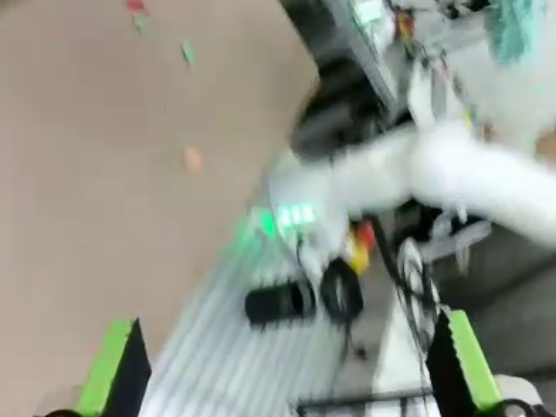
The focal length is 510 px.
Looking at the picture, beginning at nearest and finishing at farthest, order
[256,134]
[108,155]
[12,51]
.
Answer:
[12,51] < [108,155] < [256,134]

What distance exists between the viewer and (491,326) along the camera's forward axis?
3.20m

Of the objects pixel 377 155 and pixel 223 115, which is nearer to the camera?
pixel 223 115

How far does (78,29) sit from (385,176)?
590 millimetres

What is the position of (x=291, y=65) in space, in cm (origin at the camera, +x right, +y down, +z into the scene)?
(2.8, -27.5, 96.9)

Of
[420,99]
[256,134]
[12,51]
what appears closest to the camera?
[12,51]

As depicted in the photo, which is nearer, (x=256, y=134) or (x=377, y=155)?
(x=256, y=134)

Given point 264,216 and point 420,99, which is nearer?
point 264,216

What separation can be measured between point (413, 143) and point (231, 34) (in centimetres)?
35.7

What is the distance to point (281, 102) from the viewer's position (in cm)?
89.5

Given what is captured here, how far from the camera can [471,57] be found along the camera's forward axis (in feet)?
11.76

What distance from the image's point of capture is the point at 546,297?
3126mm

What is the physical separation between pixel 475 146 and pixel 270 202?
0.42 m

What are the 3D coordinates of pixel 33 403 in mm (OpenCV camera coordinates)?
(-210, 174, 392)

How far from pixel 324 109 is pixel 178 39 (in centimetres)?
160.0

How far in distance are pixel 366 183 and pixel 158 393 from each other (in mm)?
521

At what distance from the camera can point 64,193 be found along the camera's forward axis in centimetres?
48.2

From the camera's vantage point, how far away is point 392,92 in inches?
81.36

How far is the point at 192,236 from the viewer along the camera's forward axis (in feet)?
2.05

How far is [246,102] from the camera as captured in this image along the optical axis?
797 mm

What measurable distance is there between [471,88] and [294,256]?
10.652ft

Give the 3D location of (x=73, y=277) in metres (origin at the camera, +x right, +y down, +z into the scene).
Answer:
(-0.197, 0.068, 0.467)

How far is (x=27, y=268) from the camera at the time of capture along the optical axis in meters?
0.43
